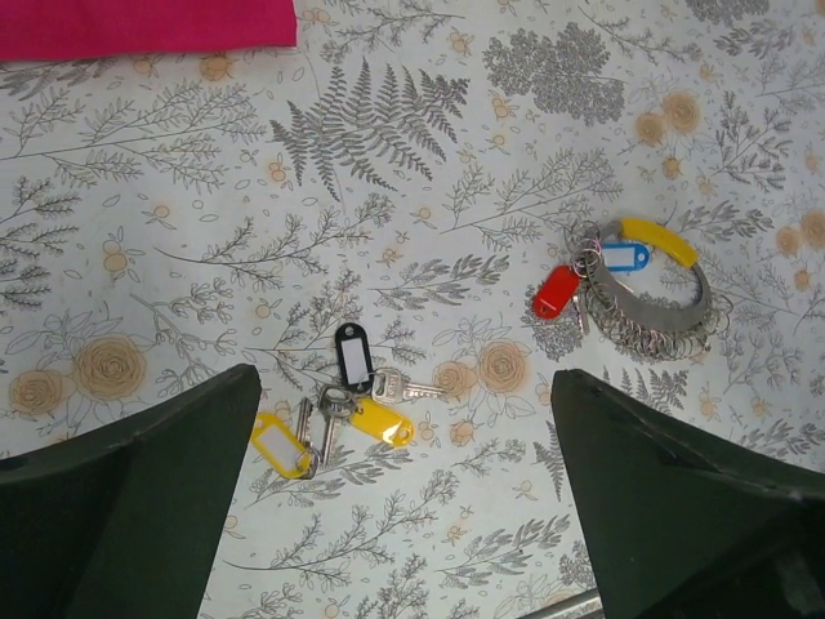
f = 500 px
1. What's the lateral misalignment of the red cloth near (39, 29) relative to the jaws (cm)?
left: 21.7 cm
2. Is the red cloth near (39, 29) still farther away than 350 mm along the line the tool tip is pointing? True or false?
false
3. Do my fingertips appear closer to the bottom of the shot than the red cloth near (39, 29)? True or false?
true
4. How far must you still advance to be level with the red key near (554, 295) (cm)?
17.7 cm
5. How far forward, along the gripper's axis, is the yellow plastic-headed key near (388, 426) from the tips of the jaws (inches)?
3.2 in
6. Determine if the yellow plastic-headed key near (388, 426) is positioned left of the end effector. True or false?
true
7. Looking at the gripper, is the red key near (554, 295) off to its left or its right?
right
